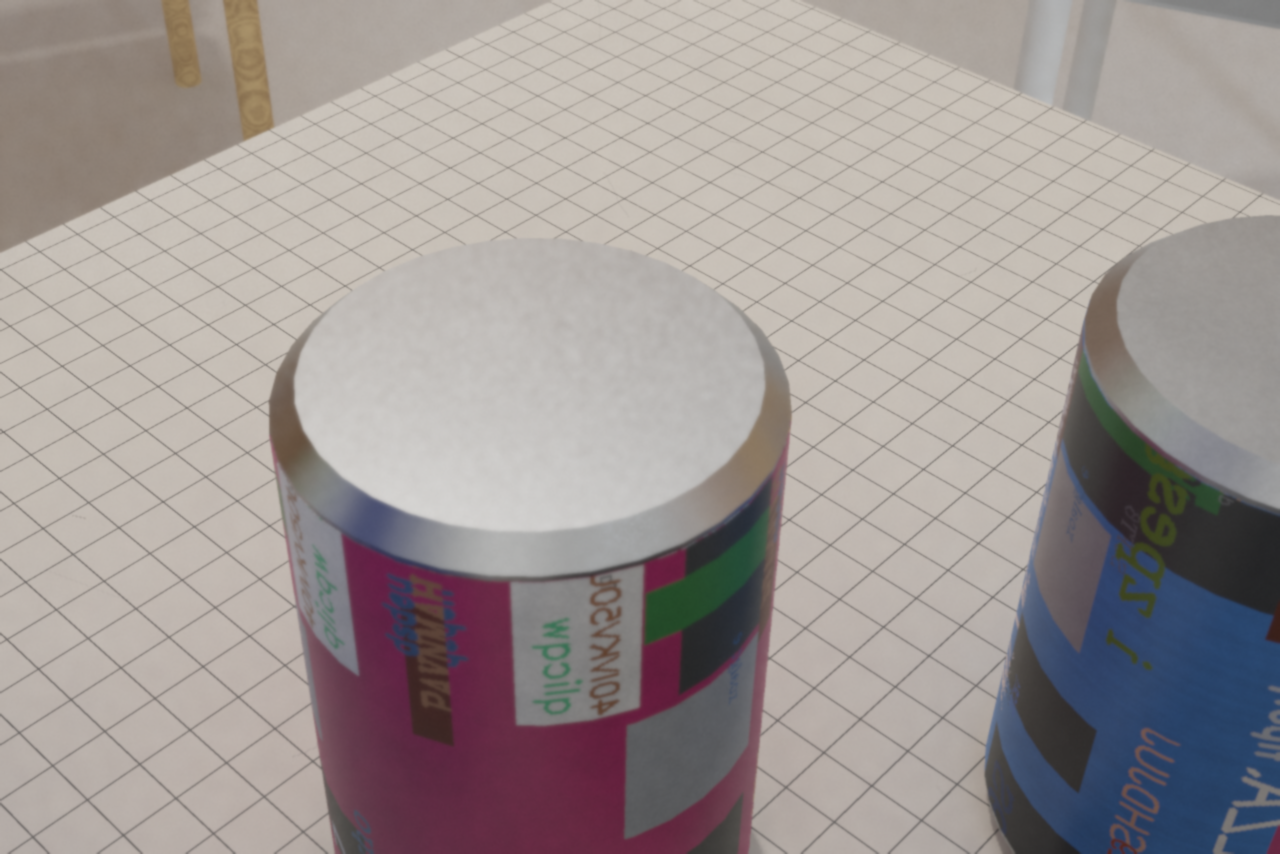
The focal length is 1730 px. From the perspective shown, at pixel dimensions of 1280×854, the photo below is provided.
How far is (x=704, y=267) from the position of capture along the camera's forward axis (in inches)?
17.92

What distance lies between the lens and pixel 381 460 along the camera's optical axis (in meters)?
0.229

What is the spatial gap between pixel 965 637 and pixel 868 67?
24.0 cm

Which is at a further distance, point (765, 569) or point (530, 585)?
point (765, 569)

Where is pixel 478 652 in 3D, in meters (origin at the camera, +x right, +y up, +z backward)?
(-0.021, -0.030, -0.228)

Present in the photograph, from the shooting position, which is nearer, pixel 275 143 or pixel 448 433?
pixel 448 433

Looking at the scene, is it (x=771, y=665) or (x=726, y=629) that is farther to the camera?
(x=771, y=665)

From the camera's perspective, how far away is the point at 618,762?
0.807ft

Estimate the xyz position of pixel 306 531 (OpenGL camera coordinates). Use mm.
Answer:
(-45, -14, -234)

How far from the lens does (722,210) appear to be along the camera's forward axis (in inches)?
18.74

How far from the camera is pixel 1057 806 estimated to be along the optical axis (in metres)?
0.292

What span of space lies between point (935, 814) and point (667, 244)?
0.629 feet

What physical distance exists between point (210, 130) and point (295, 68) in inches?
5.94

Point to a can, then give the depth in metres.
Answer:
(534, 551), 0.219 metres

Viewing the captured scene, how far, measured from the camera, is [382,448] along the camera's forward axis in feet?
0.757

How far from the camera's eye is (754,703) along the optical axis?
0.881ft

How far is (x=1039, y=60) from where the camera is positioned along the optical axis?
3.847 ft

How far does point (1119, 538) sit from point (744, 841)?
0.281 feet
